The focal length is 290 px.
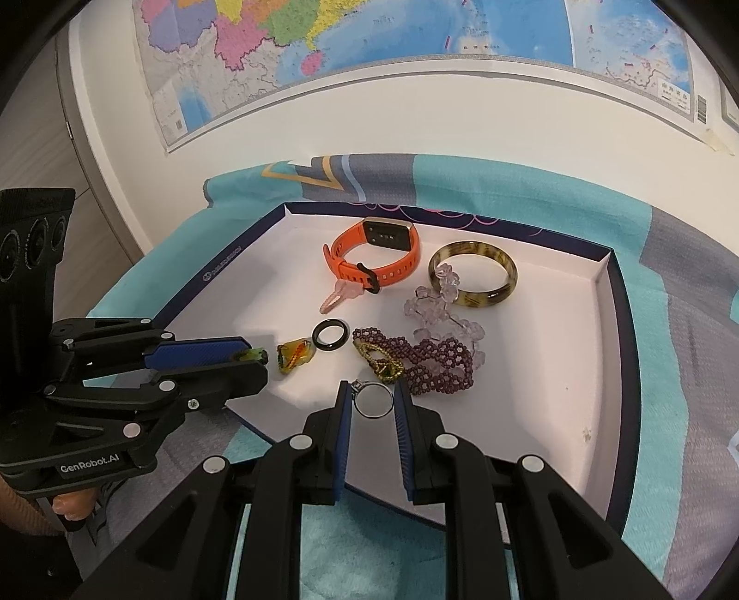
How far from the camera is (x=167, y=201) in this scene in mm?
644

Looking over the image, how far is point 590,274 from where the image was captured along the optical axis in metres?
0.161

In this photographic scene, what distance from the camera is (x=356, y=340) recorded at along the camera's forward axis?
161 mm

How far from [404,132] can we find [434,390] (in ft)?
0.875

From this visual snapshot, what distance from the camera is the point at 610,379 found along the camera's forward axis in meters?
0.109

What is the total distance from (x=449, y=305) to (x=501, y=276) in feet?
0.176

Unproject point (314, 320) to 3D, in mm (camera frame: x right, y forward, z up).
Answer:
(-37, 185, 0)

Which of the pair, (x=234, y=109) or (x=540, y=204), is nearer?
(x=540, y=204)

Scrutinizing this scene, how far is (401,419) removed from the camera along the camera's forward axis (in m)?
0.098

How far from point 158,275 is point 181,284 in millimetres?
80

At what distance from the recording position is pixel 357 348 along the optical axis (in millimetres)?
159

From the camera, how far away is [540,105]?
0.545 feet

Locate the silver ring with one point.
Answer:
[374, 401]

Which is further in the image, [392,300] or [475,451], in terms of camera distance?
[392,300]

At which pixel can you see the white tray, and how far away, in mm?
[600, 286], 152 mm

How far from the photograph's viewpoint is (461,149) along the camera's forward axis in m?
0.242

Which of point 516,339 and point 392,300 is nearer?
point 516,339

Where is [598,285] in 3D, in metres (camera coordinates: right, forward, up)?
(0.165, 0.156, 0.025)

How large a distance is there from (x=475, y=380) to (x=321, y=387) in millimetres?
82
